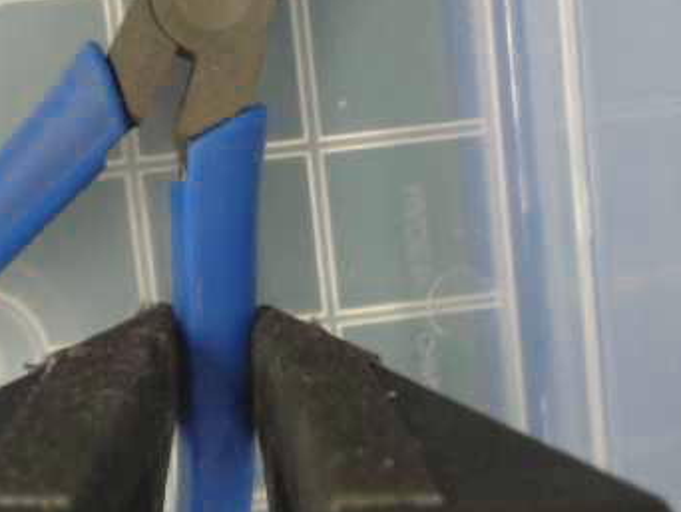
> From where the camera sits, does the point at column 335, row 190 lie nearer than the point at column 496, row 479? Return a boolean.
False
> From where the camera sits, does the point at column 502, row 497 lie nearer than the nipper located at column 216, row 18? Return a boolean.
True
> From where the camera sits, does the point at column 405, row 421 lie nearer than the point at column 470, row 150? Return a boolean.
True
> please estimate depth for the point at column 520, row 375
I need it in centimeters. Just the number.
18.7
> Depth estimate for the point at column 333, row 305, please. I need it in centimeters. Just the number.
18.1
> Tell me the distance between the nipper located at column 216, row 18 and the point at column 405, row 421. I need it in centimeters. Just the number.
5.9
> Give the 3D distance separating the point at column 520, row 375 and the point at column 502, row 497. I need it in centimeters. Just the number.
9.5
